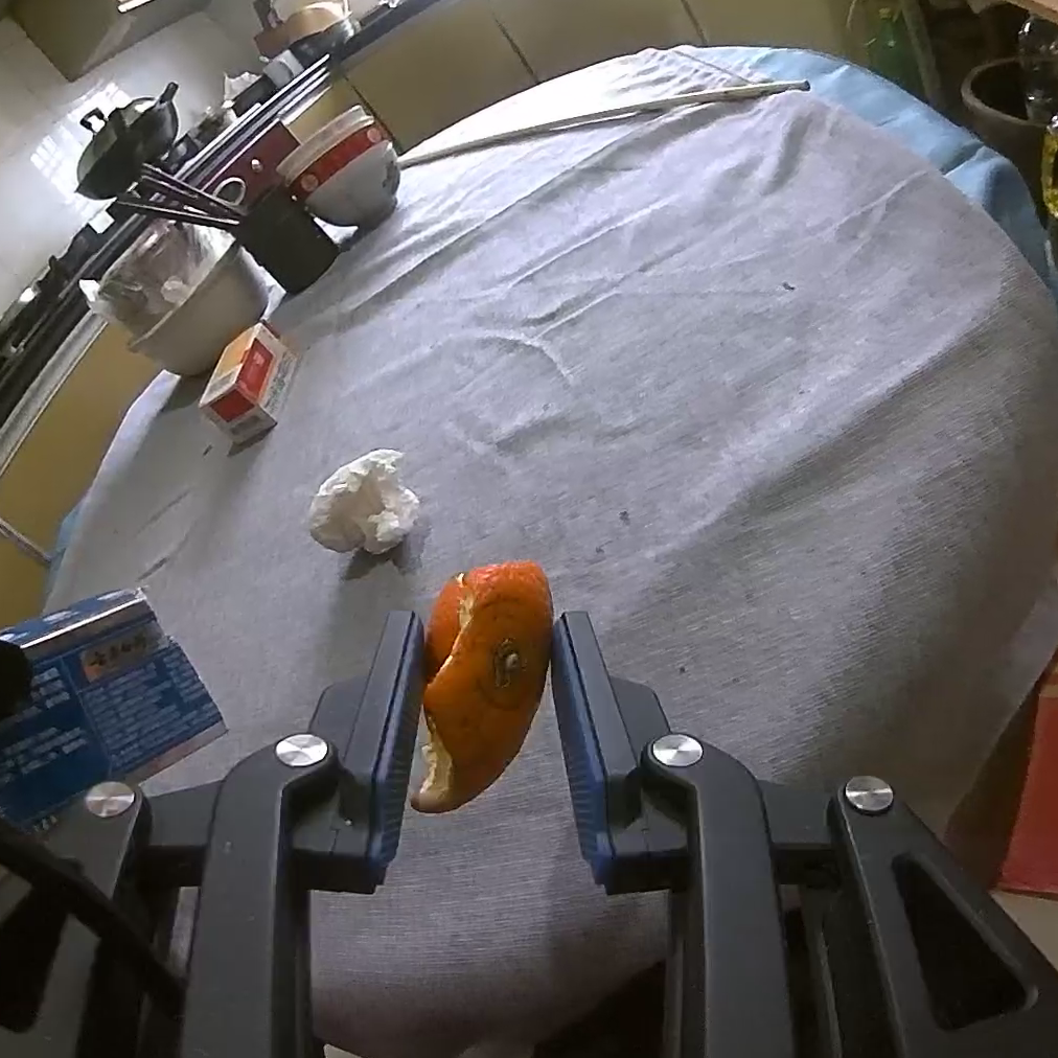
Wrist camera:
[request] Tearing strips off a print of this image starting at its top, which of the curled orange peel or the crumpled white tissue is torn away first?
[reply] the crumpled white tissue
[request] Suppose scene points in front of the lens get negative z values. Which object's z is the minimum of the two, the curled orange peel or the crumpled white tissue?
[reply] the crumpled white tissue
